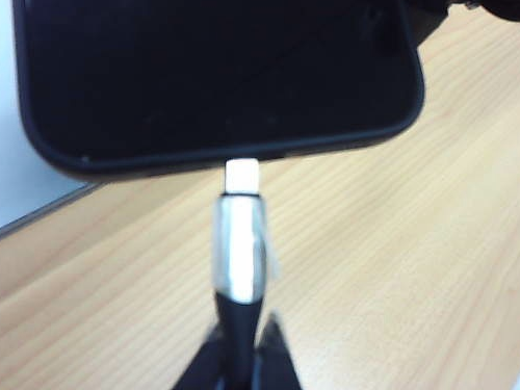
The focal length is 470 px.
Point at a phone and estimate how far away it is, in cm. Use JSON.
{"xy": [212, 20], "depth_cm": 9.1}
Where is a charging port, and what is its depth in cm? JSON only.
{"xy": [243, 153], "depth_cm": 8.6}
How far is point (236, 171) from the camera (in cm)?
8.7
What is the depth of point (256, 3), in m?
0.10
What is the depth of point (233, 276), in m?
0.09
